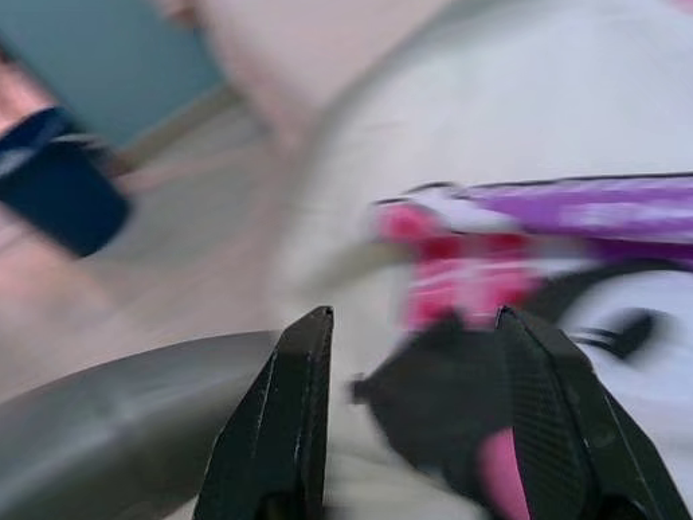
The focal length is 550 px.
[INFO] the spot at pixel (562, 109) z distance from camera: 22.6 centimeters
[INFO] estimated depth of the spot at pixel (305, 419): 7.6 centimeters
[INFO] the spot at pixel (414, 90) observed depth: 27.9 centimeters
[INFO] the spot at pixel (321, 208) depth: 30.1 centimeters
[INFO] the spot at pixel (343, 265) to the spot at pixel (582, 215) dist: 13.1 centimeters
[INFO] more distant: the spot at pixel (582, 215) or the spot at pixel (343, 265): the spot at pixel (343, 265)
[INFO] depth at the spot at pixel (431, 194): 23.2 centimeters
